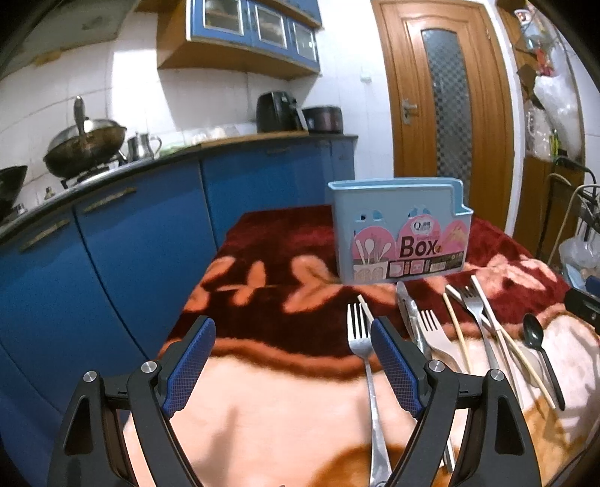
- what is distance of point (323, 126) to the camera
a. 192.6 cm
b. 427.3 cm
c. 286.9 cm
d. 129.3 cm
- d
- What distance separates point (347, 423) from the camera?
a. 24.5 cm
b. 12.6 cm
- b
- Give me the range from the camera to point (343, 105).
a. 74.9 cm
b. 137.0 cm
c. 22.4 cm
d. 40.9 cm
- b
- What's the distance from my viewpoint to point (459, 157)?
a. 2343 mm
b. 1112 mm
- b
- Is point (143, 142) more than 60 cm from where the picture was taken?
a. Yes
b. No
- a
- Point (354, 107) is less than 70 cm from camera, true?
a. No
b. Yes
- a
